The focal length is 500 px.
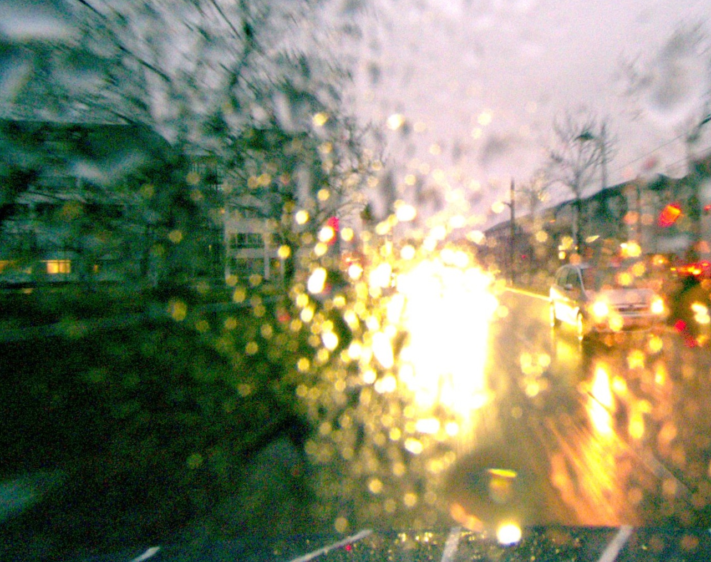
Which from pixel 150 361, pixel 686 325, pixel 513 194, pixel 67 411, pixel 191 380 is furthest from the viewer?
pixel 513 194

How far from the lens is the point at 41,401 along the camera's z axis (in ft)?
22.6

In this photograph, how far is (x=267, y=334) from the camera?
12.5 meters

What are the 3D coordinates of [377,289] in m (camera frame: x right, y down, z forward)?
(1.35, 0.39, 24.57)

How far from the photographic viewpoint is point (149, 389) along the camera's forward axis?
729 centimetres

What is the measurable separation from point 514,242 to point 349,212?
19731 millimetres

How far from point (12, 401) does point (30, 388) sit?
0.72m

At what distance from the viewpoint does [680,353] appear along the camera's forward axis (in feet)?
26.8

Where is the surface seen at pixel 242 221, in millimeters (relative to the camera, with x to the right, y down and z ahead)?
(-14528, -8376, 74538)

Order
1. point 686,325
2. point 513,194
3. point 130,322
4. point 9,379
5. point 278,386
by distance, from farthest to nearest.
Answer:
point 513,194
point 130,322
point 686,325
point 9,379
point 278,386

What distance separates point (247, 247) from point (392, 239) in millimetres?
52515

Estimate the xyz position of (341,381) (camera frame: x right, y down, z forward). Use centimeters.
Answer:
(-12, 155, 802)

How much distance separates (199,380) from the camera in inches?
302

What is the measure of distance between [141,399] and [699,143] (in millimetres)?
12471

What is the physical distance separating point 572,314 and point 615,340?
1.05m

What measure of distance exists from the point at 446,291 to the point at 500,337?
35.1 feet

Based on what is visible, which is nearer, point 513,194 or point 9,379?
point 9,379

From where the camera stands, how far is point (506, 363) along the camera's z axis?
858 cm

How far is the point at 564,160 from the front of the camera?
783 inches

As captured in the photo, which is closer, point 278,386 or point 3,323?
point 278,386

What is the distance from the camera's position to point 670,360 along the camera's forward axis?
7789mm

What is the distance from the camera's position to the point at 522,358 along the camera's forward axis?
8.73 m

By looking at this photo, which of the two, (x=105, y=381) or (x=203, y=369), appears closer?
(x=105, y=381)
